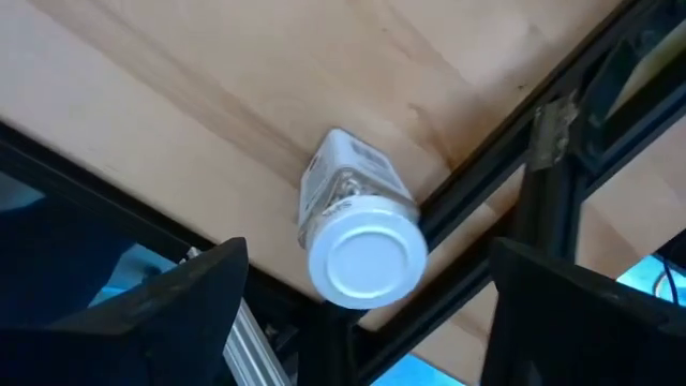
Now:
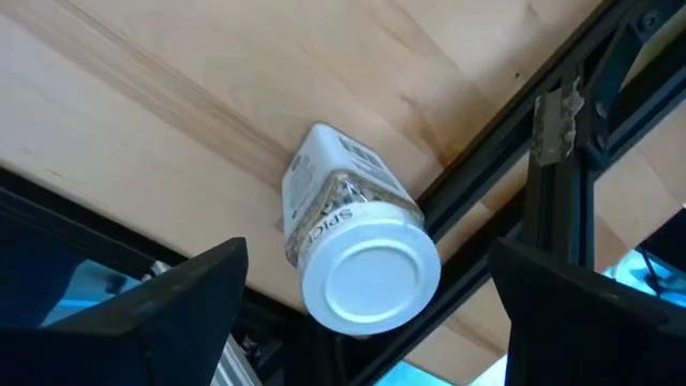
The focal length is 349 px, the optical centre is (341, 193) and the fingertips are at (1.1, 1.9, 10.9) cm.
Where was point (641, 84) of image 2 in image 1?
[642, 98]
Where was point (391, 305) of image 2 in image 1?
[385, 283]
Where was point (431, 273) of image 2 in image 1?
[417, 257]
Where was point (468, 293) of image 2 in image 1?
[472, 293]
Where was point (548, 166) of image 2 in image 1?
[539, 172]
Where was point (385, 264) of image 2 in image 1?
[377, 247]
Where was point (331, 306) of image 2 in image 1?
[333, 281]
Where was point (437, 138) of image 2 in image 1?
[445, 145]
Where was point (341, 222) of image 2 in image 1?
[341, 210]
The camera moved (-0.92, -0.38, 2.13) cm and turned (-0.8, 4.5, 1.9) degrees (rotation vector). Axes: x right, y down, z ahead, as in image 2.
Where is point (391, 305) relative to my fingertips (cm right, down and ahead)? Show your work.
Same point in image 1: (385, 283)
Lens distortion: small
Corrected for the turn = (385, 283) rotated by (0.8, -4.5, -1.9) degrees = (360, 276)
Parallax in x = 360 - 391 = -31 px
Pixels from centre = 360 - 341 = 19 px
Depth = (focal length * move right - pixels from centre * move ahead) / parallax = (349 * (-0.92) - 19 * 2.13) / (-31) = (-321.08 - 40.47) / (-31) = -361.55 / (-31) = 11.7 cm
Right of the camera = (x - centre x) * depth / focal length = (391 - 341) * 11.7 / 349 = 1.7 cm
Down from the camera = (y - centre y) * depth / focal length = (305 - 193) * 11.7 / 349 = 3.8 cm
From the fingertips = (right, down, depth) - fingertips = (1.7, 3.8, 11.7) - (1.1, 1.9, 10.9) = (0.6, 1.9, 0.8) cm
Between the fingers? no
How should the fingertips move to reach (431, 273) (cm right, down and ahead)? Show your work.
Same point in image 1: (417, 257)
Lens distortion: small
Corrected for the turn = (417, 257) rotated by (0.8, -4.5, -1.9) degrees = (391, 249)
Parallax in x = 391 - 431 = -40 px
Pixels from centre = 391 - 341 = 50 px
Depth = (focal length * move right - pixels from centre * move ahead) / parallax = (349 * (-0.92) - 50 * 2.13) / (-40) = (-321.08 - 106.5) / (-40) = -427.58 / (-40) = 10.7 cm
Right of the camera = (x - centre x) * depth / focal length = (431 - 341) * 10.7 / 349 = 2.8 cm
Down from the camera = (y - centre y) * depth / focal length = (273 - 193) * 10.7 / 349 = 2.5 cm
From the fingertips = (right, down, depth) - fingertips = (2.8, 2.5, 10.7) - (1.1, 1.9, 10.9) = (1.7, 0.6, -0.2) cm
Between the fingers? yes
